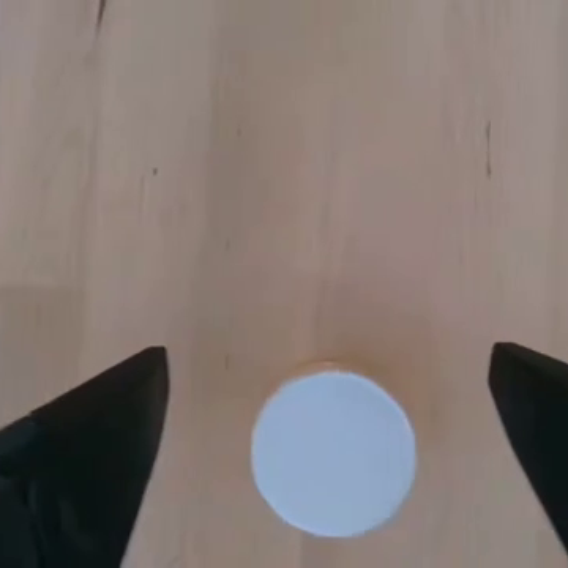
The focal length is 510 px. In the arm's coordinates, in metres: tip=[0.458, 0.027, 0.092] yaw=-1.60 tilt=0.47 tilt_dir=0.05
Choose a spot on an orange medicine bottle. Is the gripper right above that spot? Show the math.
Orange medicine bottle: pixel (333, 450)
Where the gripper would land: (327, 352)
Error right in the picture ≈ 0.000 m
Error up in the picture ≈ -0.024 m
Picture right, in the arm's axes = (cos(yaw), sin(yaw)) = (cos(-1.60), sin(-1.60)) = (-0.029, -1.000)
Picture up, in the arm's axes = (-sin(yaw), cos(yaw)) = (1.000, -0.029)
Move = error right × picture right + error up × picture up = 0.000 × (-0.029, -1.000) + (-0.024) × (1.000, -0.029) = (-0.024, 0.001) m
New position = tip + move = (0.458, 0.027) + (-0.024, 0.001) = (0.434, 0.028) m
Length of the move = √((-0.024)² + 0.001²) = 0.024 m
Lined up (within 0.02 m)? 0.024 ≥ 0.02, so no
